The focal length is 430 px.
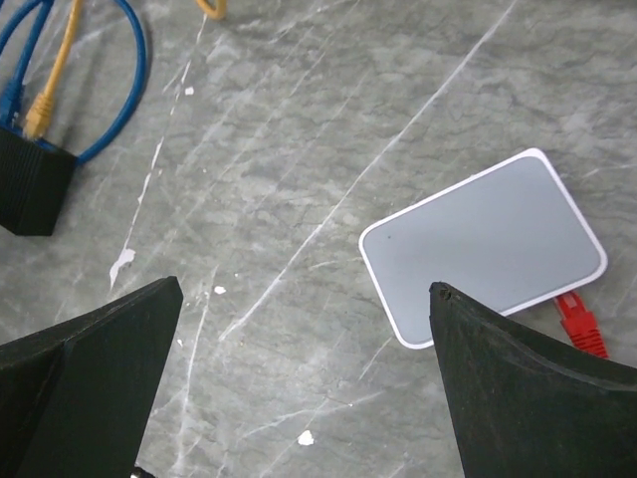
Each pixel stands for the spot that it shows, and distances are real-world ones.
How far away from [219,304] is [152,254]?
6.3cm

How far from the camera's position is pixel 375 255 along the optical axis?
23.0 cm

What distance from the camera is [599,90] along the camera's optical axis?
8.88 inches

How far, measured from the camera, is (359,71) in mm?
267

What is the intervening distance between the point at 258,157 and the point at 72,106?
17.2cm

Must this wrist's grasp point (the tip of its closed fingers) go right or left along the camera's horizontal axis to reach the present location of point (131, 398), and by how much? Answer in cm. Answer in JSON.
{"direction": "left", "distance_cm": 4.3}

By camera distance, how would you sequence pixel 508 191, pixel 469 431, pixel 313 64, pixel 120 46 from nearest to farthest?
pixel 469 431
pixel 508 191
pixel 313 64
pixel 120 46

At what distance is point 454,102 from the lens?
0.248 meters

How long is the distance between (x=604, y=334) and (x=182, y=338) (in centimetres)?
24.7

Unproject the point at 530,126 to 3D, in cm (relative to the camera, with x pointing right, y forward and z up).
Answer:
(11.6, 23.4, 6.1)

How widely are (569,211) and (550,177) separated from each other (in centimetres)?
1.9

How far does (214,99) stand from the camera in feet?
0.976

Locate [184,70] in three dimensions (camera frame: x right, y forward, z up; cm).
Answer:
(-9.6, 30.7, 12.1)

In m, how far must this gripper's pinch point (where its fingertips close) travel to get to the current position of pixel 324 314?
0.115

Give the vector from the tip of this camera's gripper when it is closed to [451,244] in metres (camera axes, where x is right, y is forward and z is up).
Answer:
(0.073, 0.068, 0.015)

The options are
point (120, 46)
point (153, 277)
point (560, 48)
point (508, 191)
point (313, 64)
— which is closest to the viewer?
point (508, 191)

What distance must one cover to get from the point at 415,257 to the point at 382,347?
0.060 metres

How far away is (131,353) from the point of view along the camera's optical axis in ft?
0.370

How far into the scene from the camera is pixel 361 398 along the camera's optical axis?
0.818 feet

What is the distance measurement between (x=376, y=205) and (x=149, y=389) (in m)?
0.168

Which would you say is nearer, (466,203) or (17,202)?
(466,203)

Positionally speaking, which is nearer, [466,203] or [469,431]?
[469,431]

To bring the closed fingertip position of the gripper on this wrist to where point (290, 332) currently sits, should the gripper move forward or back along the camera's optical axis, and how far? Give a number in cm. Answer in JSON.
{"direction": "forward", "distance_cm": 11.7}

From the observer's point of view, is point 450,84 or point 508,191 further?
point 450,84

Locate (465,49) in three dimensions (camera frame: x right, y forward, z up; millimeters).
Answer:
(85, 248, 110)

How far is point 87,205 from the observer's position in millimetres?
324

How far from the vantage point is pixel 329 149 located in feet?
0.881
